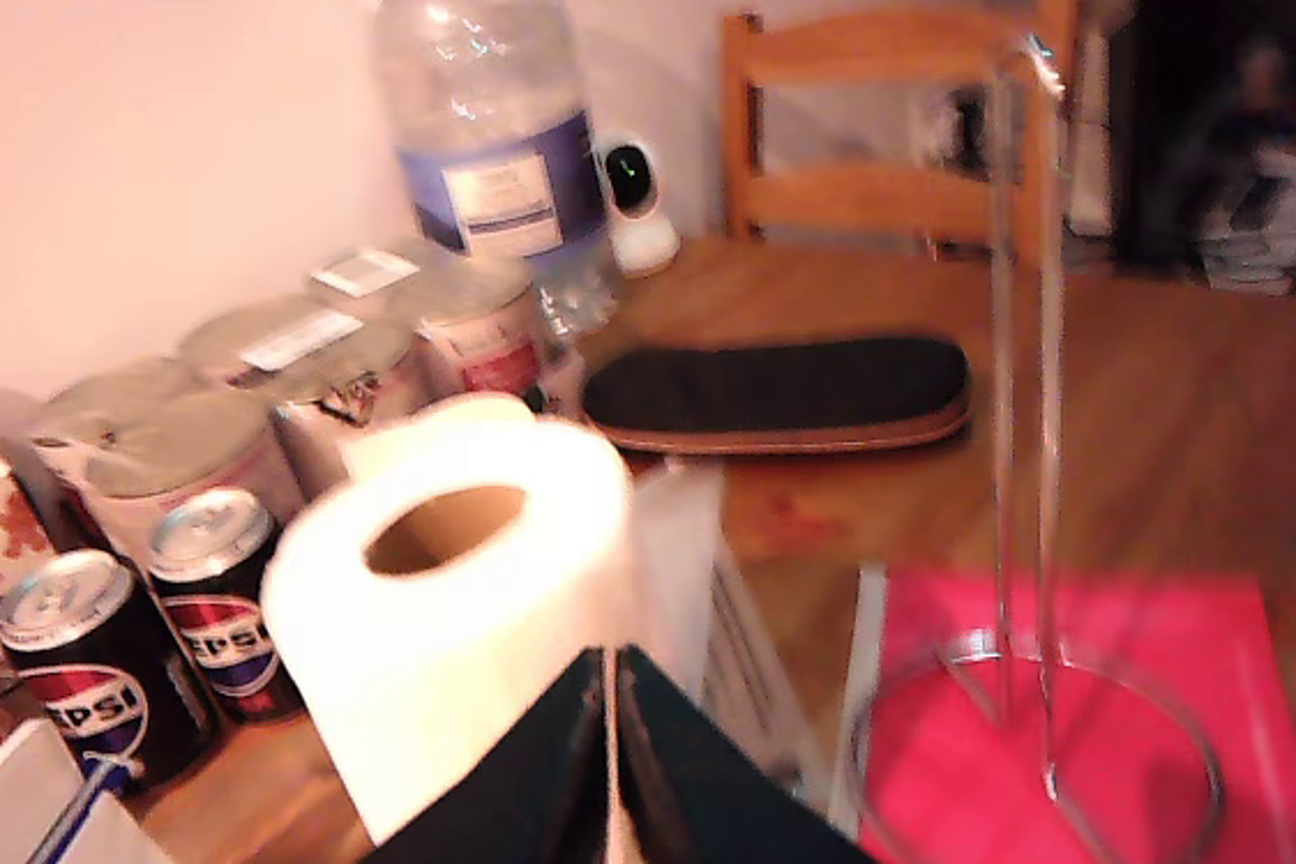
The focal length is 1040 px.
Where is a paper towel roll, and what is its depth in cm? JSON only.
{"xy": [416, 657], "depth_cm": 24.2}
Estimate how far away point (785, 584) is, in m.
0.549
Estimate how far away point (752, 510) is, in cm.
61.1
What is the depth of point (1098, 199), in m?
1.575
